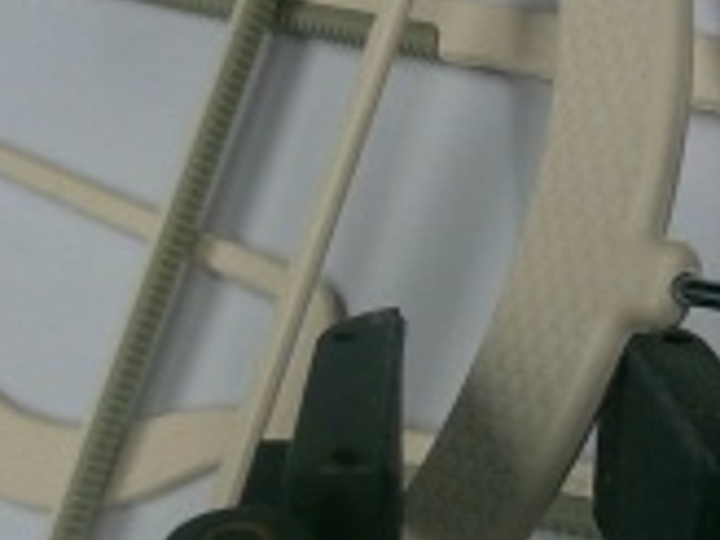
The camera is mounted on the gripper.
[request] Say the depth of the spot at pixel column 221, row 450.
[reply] I'd say 18.0cm.
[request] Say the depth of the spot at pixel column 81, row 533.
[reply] I'd say 19.4cm.
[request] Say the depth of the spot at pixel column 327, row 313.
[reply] I'd say 17.6cm.
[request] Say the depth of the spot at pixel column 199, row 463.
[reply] I'd say 18.2cm.
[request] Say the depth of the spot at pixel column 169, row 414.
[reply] I'd say 19.1cm.
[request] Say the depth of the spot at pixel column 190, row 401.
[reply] I'd say 18.9cm.
